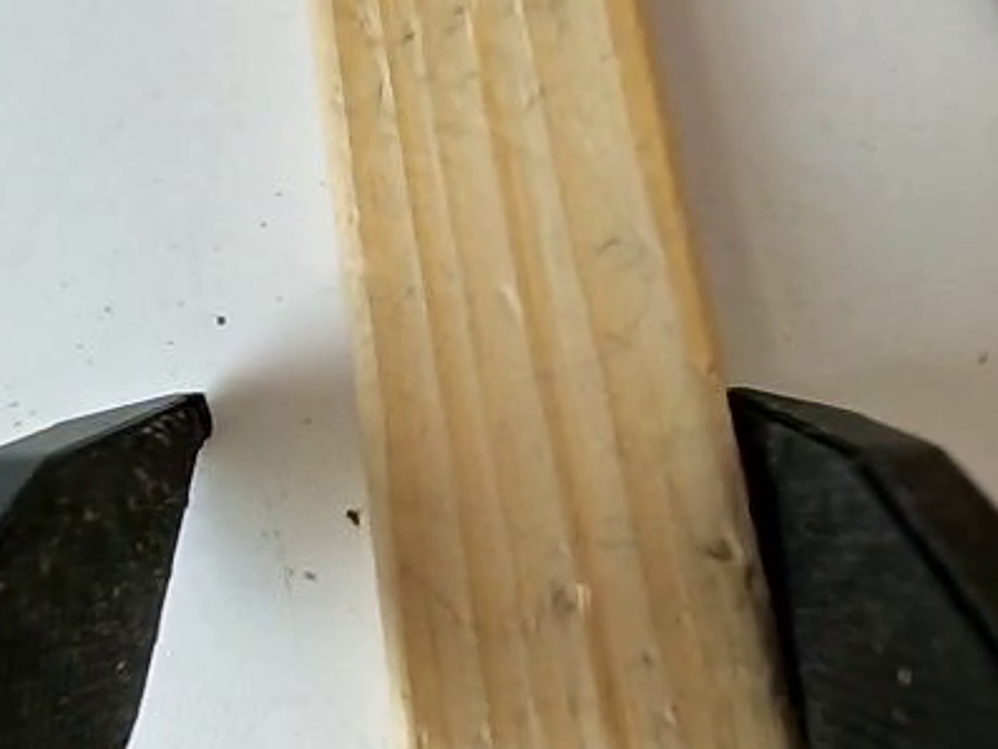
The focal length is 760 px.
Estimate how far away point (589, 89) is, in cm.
9.7
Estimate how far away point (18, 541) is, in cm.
6.3
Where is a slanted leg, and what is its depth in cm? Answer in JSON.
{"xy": [529, 345], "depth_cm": 9.0}
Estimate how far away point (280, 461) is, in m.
0.102
